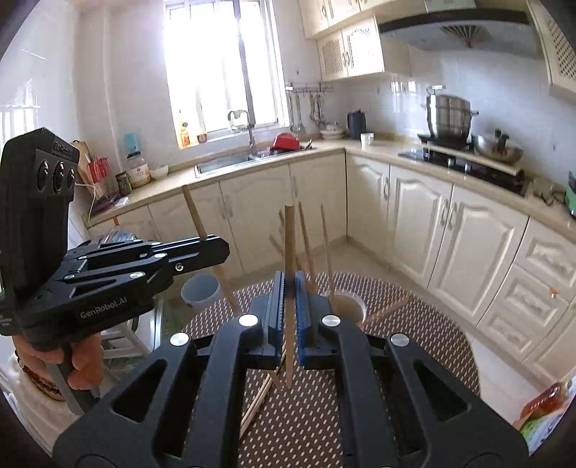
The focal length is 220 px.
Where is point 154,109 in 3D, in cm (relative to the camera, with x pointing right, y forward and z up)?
(-102.9, 132.4, 87.6)

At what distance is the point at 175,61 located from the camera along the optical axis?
131.0 cm

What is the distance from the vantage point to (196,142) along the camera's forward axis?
162.8cm

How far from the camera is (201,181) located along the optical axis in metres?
1.173

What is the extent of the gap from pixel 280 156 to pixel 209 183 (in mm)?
507

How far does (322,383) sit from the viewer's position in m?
0.283

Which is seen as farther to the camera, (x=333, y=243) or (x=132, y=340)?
(x=333, y=243)

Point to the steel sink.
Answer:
(230, 162)

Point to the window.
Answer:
(216, 68)

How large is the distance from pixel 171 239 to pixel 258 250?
0.610 metres

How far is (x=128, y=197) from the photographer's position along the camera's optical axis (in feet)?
3.693

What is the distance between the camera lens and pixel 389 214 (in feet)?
4.477

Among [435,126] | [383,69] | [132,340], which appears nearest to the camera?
[132,340]

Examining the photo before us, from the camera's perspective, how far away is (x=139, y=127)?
1.306 meters

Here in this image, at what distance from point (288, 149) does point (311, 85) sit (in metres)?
0.856

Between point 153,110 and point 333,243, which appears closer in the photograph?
point 153,110

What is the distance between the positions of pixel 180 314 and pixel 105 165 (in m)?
1.093

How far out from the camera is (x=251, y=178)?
132.8cm

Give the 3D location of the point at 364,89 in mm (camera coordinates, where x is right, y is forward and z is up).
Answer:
(735, 1795, 1306)
